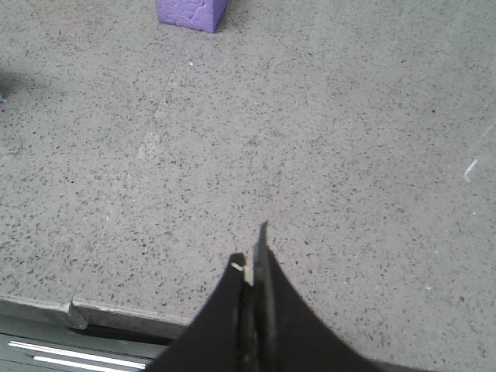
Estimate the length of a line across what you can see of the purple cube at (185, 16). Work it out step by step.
Physical span: about 6.3 cm
Edge pixels: (157, 16), (220, 16)
Span in pixels = 220 - 157 = 63 px
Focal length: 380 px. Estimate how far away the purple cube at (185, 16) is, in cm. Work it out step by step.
Depth = focal length * physical span / span in pixels = 380 * 6.3 / 63 = 38.0 cm
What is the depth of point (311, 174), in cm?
29.1
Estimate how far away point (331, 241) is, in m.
0.259
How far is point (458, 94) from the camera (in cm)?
36.2
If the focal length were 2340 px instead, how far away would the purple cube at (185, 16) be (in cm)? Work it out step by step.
Depth = focal length * physical span / span in pixels = 2340 * 6.3 / 63 = 234.0 cm
